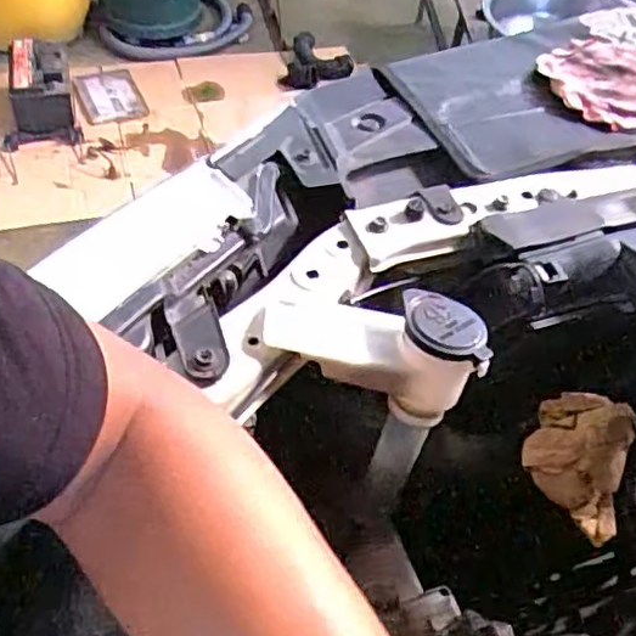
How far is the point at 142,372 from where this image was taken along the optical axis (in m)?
0.30

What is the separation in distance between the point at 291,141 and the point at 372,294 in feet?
0.60

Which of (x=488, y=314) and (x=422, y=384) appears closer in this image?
(x=422, y=384)

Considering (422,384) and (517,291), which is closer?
(422,384)

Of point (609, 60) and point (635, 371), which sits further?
point (609, 60)

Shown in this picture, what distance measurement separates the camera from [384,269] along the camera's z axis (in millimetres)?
537

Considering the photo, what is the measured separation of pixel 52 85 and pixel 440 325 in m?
2.40

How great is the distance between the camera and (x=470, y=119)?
0.67 metres

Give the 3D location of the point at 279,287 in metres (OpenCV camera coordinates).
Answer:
(-0.027, -0.022, 0.507)

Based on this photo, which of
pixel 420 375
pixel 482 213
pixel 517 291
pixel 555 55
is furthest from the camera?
pixel 555 55

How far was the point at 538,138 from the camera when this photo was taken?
25.85 inches

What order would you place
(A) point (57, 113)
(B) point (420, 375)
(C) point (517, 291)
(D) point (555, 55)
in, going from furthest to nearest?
(A) point (57, 113) → (D) point (555, 55) → (C) point (517, 291) → (B) point (420, 375)

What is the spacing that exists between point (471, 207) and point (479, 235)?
3.5cm

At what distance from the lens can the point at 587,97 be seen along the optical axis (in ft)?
2.22

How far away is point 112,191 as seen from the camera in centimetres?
234.1

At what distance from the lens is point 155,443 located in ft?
0.90

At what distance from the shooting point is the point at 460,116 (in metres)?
0.67

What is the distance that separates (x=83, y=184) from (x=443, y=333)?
2.14 metres

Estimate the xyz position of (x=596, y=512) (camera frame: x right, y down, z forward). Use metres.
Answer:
(0.201, 0.139, 0.526)

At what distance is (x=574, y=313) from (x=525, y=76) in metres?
0.32

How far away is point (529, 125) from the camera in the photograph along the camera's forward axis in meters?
0.67

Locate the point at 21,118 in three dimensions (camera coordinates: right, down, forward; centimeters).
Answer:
(-104.9, -70.6, 251.0)

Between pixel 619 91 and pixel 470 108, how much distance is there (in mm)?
152
